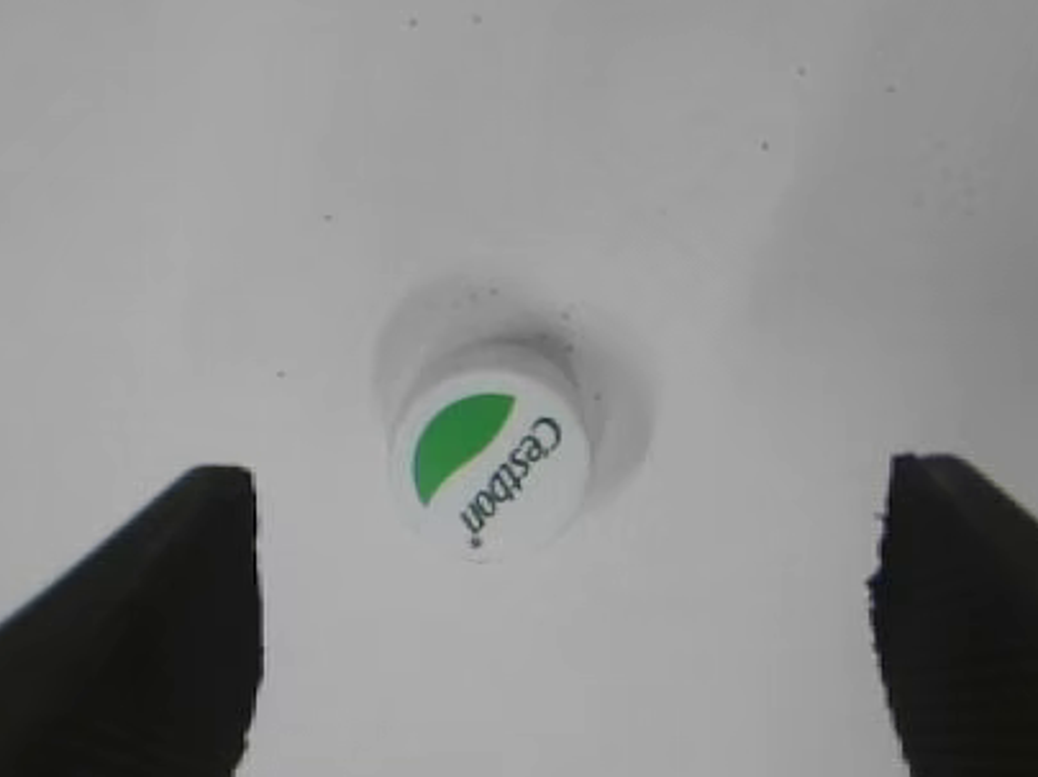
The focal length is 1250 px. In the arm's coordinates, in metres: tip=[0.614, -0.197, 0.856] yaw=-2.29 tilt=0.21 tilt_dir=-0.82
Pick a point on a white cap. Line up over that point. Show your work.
White cap: pixel (490, 447)
Where the gripper would land: (559, 352)
Error right in the picture ≈ -0.010 m
Error up in the picture ≈ -0.013 m
Picture right, in the arm's axes = (cos(yaw), sin(yaw)) = (cos(-2.29), sin(-2.29)) = (-0.659, -0.752)
Picture up, in the arm's axes = (-sin(yaw), cos(yaw)) = (0.752, -0.659)
Move = error right × picture right + error up × picture up = -0.010 × (-0.659, -0.752) + (-0.013) × (0.752, -0.659) = (-0.003, 0.016) m
Goal = tip + move = (0.614, -0.197) + (-0.003, 0.016) = (0.611, -0.181) m
Length of the move = √((-0.003)² + 0.016²) = 0.016 m
Lined up to begin with (within 0.02 m)? 0.016 < 0.02, so yes
